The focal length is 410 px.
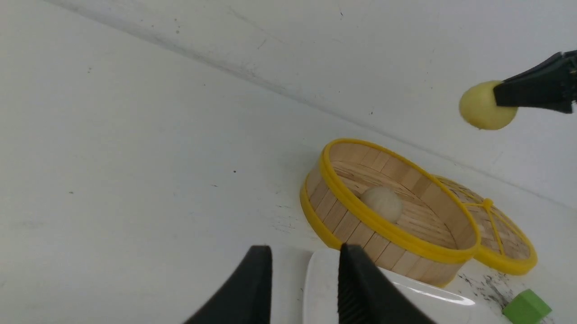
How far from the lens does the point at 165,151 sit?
0.473 metres

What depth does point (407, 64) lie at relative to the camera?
2.667 ft

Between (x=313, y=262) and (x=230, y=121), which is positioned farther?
(x=230, y=121)

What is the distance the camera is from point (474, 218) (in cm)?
64.2

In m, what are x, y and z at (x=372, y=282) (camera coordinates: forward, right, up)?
(0.092, 0.018, -0.026)

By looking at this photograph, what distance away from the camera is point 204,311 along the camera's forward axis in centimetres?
8.0

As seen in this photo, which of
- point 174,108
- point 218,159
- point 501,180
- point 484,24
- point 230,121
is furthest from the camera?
point 501,180

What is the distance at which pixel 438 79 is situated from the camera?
0.837 meters

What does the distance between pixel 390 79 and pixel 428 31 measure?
0.113 meters

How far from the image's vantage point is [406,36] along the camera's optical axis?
78.3 cm

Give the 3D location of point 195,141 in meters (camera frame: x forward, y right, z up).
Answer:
(0.520, -0.122, 0.032)

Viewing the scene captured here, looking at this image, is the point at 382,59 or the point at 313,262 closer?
the point at 313,262

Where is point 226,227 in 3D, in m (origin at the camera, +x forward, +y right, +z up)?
(0.412, -0.065, -0.061)

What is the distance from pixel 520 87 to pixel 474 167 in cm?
58.5

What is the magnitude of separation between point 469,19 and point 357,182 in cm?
43.9

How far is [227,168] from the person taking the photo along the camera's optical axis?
0.502m

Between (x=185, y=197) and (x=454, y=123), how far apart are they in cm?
68.0

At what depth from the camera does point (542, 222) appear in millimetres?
875

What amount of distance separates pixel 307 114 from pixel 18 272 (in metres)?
0.574

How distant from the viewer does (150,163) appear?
44.3 centimetres

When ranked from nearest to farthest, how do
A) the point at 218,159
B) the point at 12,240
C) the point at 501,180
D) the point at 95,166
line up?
the point at 12,240 → the point at 95,166 → the point at 218,159 → the point at 501,180

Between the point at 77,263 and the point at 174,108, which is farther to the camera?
the point at 174,108

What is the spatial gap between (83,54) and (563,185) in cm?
109.1
